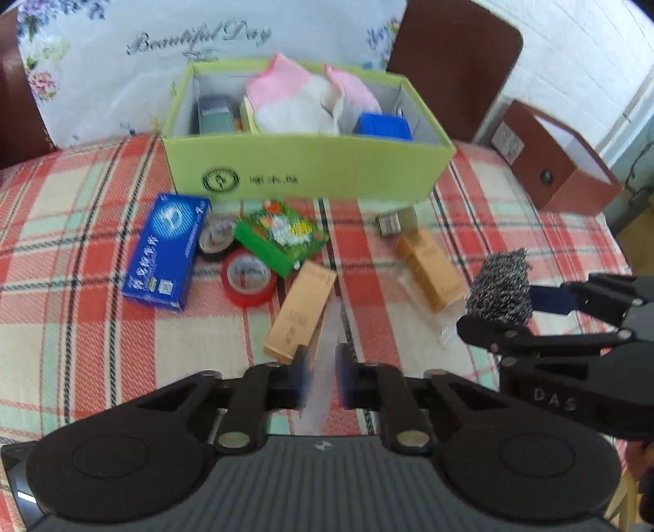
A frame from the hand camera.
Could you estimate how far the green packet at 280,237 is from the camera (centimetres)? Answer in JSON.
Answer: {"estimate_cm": 24.7}
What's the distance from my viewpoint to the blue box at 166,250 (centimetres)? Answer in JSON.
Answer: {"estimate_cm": 23.6}
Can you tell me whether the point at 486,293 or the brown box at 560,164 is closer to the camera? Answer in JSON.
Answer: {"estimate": "point at 486,293"}
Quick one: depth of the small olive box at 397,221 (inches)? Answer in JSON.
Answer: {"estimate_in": 11.1}
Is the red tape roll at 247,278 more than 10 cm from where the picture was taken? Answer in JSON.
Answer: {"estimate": true}
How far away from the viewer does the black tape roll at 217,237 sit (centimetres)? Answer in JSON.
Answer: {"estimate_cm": 25.3}
